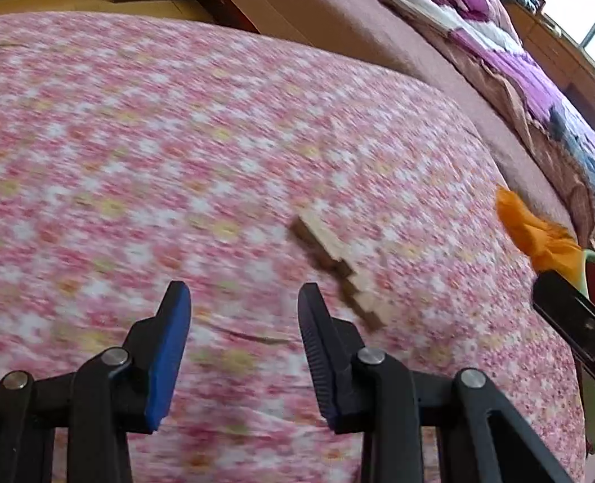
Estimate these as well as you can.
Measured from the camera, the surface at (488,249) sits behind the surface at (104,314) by 129 mm.
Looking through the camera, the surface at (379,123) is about 281 mm away.
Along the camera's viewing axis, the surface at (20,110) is 154 mm out.
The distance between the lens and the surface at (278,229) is 187 mm.
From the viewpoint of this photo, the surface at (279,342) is 156 mm away.
